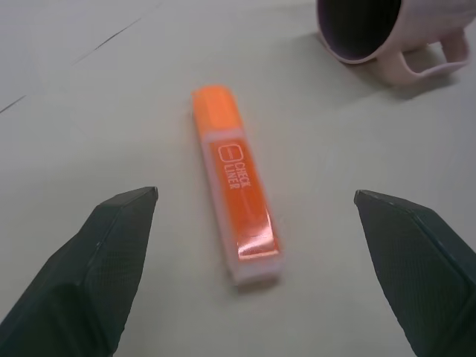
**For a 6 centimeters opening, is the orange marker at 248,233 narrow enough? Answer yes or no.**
Yes.

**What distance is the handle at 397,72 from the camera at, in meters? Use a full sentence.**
Along the camera's viewing axis, the handle at 397,72 is 0.215 meters out.

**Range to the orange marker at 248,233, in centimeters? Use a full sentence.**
The orange marker at 248,233 lies at roughly 13.0 centimeters from the camera.

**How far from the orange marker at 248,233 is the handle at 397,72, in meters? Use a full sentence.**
The distance from the handle at 397,72 to the orange marker at 248,233 is 0.175 meters.

